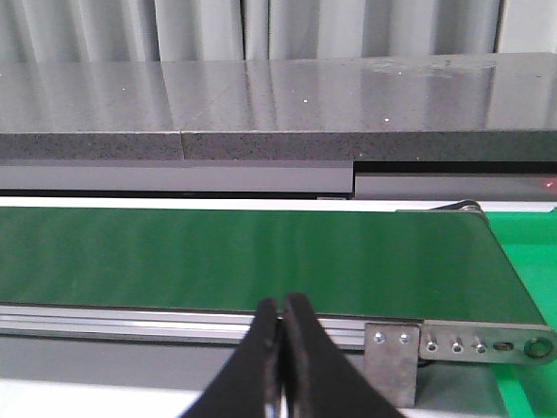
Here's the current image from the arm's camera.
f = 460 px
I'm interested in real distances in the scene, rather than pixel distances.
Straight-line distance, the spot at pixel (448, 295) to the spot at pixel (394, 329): 49 mm.
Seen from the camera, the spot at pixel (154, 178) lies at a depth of 648 mm.
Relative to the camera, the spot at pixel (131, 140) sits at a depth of 610 mm.
